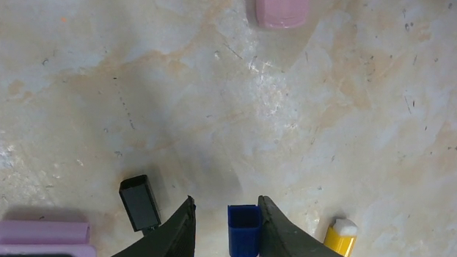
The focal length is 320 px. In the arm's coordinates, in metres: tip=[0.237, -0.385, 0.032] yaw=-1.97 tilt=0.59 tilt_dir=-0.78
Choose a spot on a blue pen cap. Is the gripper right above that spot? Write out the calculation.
Blue pen cap: pixel (243, 214)
Spot straight below the gripper: (228, 204)
Offset right in the image ≈ 0.003 m
Offset up in the image ≈ 0.001 m
Image right, in the arm's axes = (cos(yaw), sin(yaw)) = (cos(-1.97), sin(-1.97)) = (-0.389, -0.921)
Image up, in the arm's axes = (-sin(yaw), cos(yaw)) = (0.921, -0.389)
Move = offset right * image right + offset up * image up = 0.003 * (-0.389, -0.921) + 0.001 * (0.921, -0.389) = (0.000, -0.003) m
New position = tip + move = (0.237, -0.385) + (0.000, -0.003) = (0.237, -0.388) m
Distance to move = sqrt(0.000^2 + (-0.003)^2) = 0.003 m
Lined up (within 0.02 m)? 0.003 < 0.02, so yes
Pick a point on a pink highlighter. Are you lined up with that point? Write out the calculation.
Pink highlighter: pixel (282, 1)
Spot straight below the gripper: (228, 204)
Offset right in the image ≈ 0.021 m
Offset up in the image ≈ 0.086 m
Image right, in the arm's axes = (cos(yaw), sin(yaw)) = (cos(-1.97), sin(-1.97)) = (-0.389, -0.921)
Image up, in the arm's axes = (-sin(yaw), cos(yaw)) = (0.921, -0.389)
Move = offset right * image right + offset up * image up = 0.021 * (-0.389, -0.921) + 0.086 * (0.921, -0.389) = (0.071, -0.053) m
New position = tip + move = (0.237, -0.385) + (0.071, -0.053) = (0.308, -0.438) m
Distance to move = sqrt(0.071^2 + (-0.053)^2) = 0.089 m
Lined up (within 0.02 m)? 0.089 >= 0.02, so no
